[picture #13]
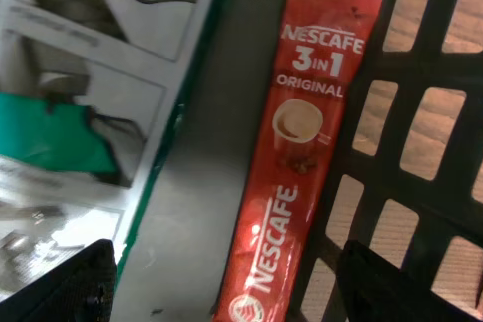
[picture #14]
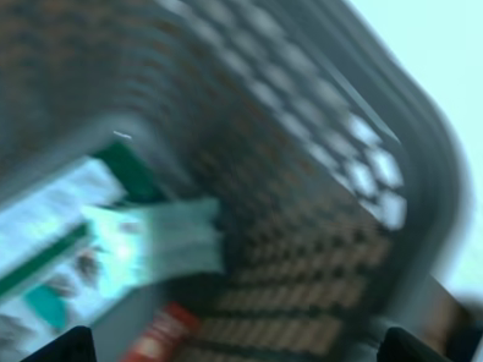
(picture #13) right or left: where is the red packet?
Right.

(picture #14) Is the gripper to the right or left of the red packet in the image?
Right.

